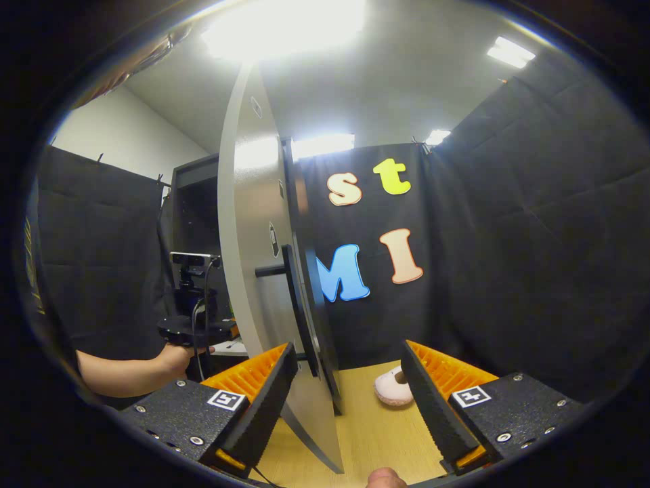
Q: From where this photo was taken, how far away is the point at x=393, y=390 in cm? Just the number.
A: 47.8
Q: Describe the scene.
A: A gripper with two black and orange jaws faces a wooden surface, with an open grey door standing on the left. Black curtains hang behind it, with large colourful letters on the back one. A person's arm reaches in from the left, near some dark equipment.
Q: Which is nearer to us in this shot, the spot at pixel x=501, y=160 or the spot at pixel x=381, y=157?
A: spot at pixel x=501, y=160
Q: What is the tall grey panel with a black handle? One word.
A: Door
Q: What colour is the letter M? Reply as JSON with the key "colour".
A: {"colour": "blue"}
